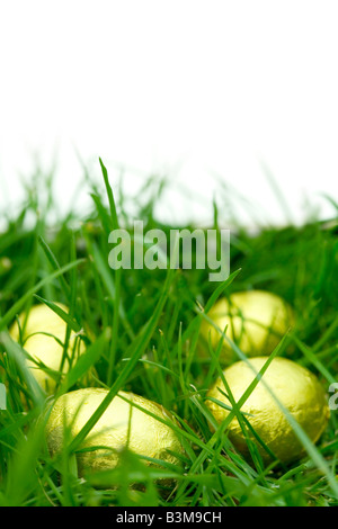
the golden egg seen at (112,429) depth: 30.6 centimetres.
3D distance between the golden egg seen at (112,429) and the spot at pixel (23,402): 5.3 centimetres.
extra camera distance the spot at pixel (298,279) compared to the spot at pixel (170,449): 12.9 centimetres.
est. distance the spot at pixel (170,449) to the spot at pixel (298,279): 15.2 centimetres.
